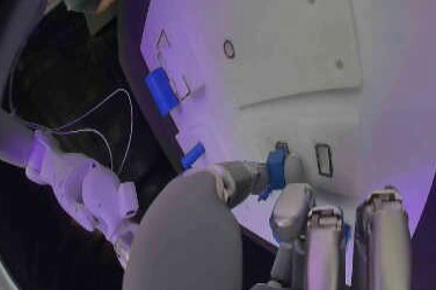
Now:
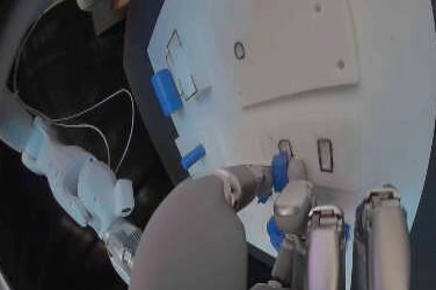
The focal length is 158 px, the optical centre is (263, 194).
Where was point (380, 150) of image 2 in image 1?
[383, 154]
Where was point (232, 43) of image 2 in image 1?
[221, 41]
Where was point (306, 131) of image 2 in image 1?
[304, 133]
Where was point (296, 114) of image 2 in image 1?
[292, 115]
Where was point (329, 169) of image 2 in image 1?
[328, 173]
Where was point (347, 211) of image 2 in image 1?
[347, 211]
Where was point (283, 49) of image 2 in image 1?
[275, 47]
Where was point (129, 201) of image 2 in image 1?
[132, 203]
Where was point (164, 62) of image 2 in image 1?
[156, 61]
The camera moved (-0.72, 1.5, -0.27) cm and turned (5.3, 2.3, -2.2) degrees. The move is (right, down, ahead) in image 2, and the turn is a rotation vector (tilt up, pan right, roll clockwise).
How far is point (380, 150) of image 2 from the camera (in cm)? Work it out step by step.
Match in image 1: (383, 154)
Lens distortion: too large to triangulate
Estimated depth ≈ 9.1 cm
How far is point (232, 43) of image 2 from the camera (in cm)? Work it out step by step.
Match in image 1: (221, 41)
Lens distortion: too large to triangulate
Estimated depth ≈ 11.0 cm
